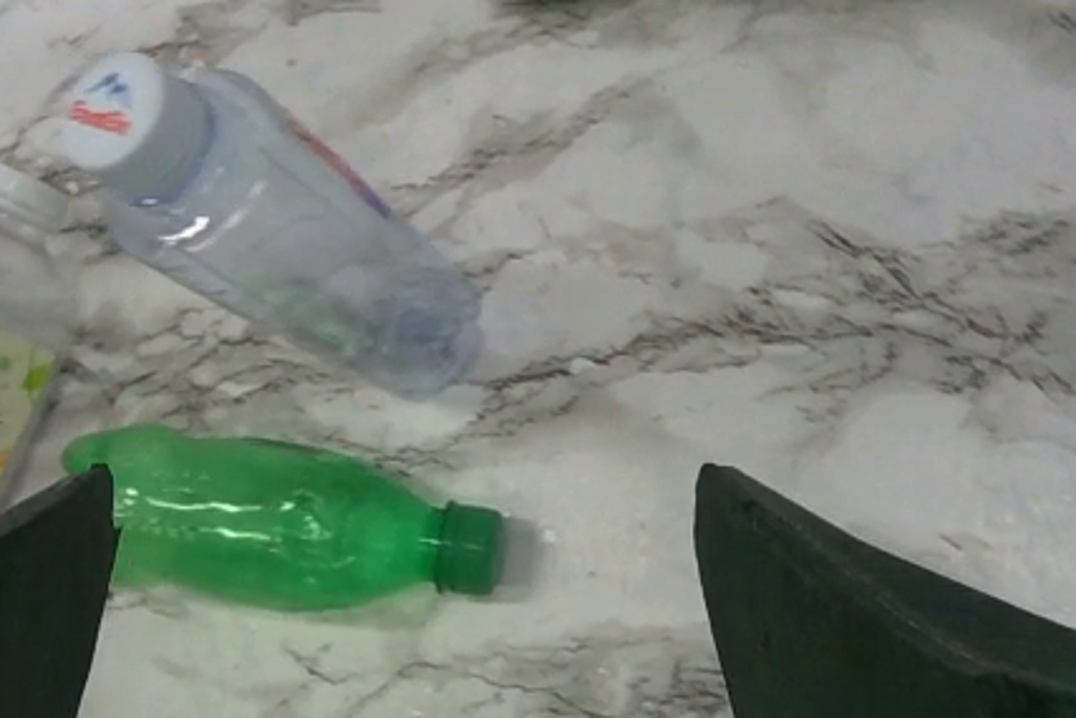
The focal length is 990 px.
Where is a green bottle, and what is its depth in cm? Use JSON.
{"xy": [255, 520], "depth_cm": 33.0}
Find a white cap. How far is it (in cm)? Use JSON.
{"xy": [18, 192], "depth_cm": 47.8}
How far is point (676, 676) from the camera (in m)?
0.319
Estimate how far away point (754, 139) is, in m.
0.356
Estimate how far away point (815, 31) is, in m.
0.358
